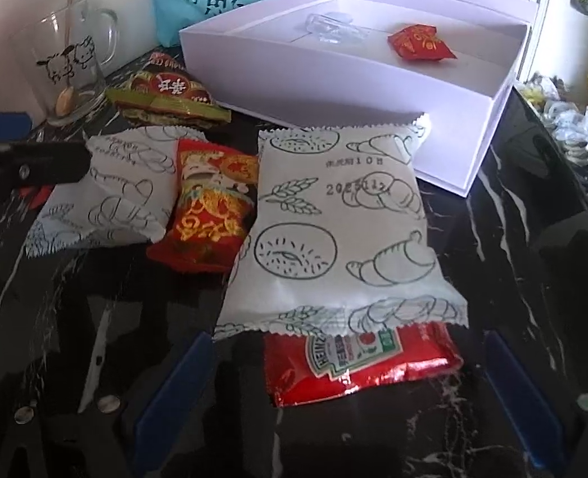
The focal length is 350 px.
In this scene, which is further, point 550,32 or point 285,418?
point 550,32

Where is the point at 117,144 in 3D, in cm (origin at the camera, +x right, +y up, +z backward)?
(-9.3, 4.7, -15.9)

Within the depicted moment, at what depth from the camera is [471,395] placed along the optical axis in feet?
0.351

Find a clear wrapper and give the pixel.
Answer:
[330, 26]

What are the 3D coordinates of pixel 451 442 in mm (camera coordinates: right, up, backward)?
(52, -73, -98)

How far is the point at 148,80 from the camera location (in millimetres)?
191

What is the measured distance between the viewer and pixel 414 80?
0.140 meters

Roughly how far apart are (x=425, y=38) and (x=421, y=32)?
11 mm

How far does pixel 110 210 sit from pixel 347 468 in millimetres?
138

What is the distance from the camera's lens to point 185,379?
0.091 meters

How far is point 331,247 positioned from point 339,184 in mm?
23

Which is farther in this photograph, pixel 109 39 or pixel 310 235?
pixel 109 39

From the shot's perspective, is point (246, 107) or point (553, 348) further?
point (246, 107)

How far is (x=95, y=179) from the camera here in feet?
0.450

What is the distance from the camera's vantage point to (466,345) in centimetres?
12.0

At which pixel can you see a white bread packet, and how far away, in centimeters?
(344, 229), 11.0 centimeters

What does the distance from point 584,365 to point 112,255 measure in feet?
0.770

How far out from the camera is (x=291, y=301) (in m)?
0.110

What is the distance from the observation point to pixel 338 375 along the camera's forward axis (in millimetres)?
112

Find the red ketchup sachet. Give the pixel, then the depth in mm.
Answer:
(359, 364), 113 mm
